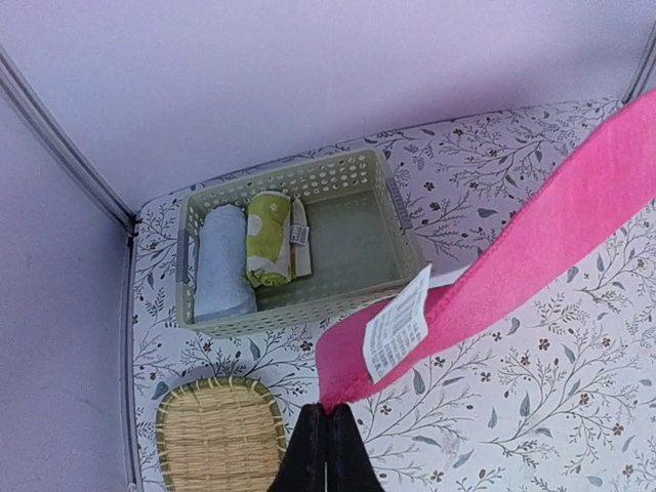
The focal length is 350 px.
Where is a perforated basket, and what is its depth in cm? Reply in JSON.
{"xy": [363, 241], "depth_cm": 49.3}
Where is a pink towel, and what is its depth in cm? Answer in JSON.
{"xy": [605, 183], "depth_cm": 21.8}
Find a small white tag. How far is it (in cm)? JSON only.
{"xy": [299, 233], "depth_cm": 49.8}
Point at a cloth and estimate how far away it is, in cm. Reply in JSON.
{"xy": [223, 291], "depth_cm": 41.4}
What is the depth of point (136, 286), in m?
0.513
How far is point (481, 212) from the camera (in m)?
0.492
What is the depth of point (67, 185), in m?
0.461
